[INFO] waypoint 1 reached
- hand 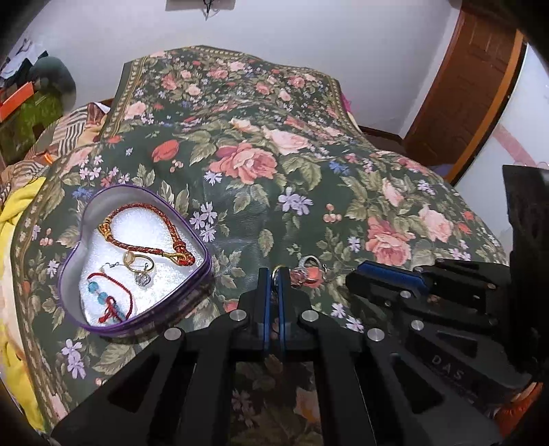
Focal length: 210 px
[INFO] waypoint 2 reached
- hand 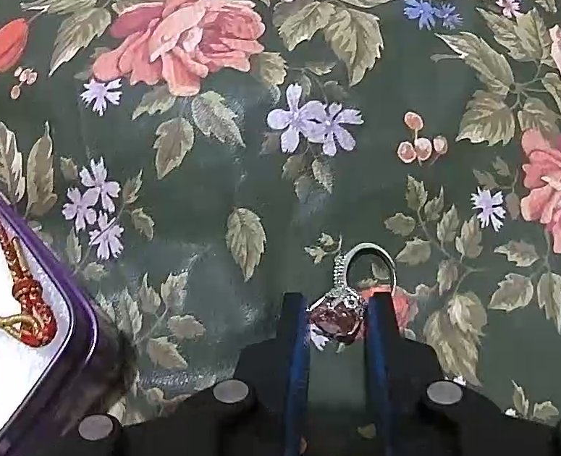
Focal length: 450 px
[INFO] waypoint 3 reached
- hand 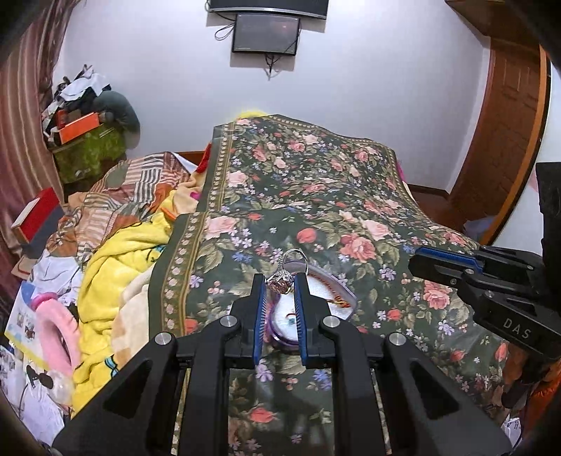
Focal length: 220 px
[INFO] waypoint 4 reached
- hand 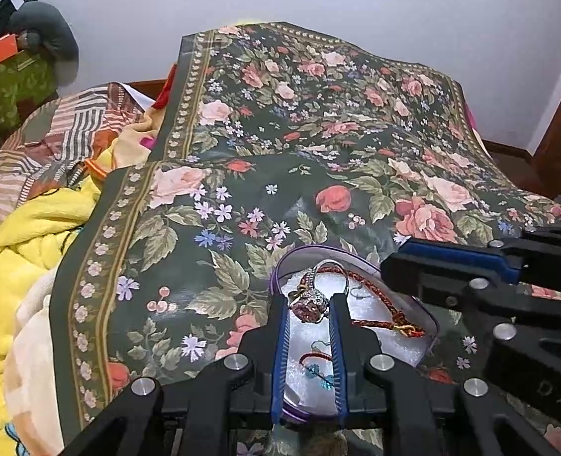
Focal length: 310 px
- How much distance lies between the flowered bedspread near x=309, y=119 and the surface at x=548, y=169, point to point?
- 210.0 cm
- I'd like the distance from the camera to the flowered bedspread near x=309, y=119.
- 49.7 cm
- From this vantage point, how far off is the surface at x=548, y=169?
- 150.6 cm
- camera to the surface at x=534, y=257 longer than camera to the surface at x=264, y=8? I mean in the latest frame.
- no
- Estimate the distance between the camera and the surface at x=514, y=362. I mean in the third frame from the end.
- 12.0 cm
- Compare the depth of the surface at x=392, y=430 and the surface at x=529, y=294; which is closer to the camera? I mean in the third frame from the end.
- the surface at x=392, y=430
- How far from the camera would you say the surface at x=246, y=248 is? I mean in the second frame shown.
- 12.9 cm
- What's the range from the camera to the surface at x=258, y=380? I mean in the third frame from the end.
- 9.0 cm
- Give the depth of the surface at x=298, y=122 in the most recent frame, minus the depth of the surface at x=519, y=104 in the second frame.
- 35.1 cm
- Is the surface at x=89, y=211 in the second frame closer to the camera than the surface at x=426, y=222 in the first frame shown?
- yes
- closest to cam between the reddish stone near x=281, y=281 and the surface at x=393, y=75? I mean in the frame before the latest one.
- the reddish stone near x=281, y=281
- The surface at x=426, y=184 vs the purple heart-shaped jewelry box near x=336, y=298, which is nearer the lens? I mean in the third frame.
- the purple heart-shaped jewelry box near x=336, y=298
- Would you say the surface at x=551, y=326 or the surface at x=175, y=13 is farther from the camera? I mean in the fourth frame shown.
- the surface at x=175, y=13
